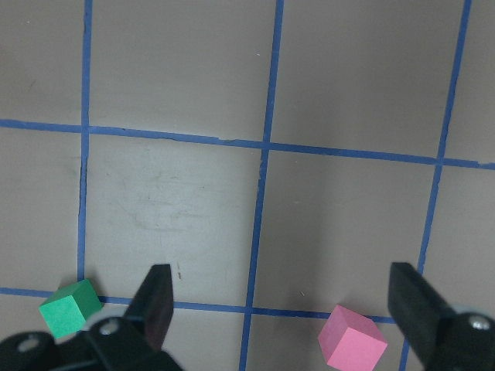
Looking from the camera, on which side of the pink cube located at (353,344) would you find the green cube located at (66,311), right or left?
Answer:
Left.
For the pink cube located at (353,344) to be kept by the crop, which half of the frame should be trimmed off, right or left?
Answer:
Left.
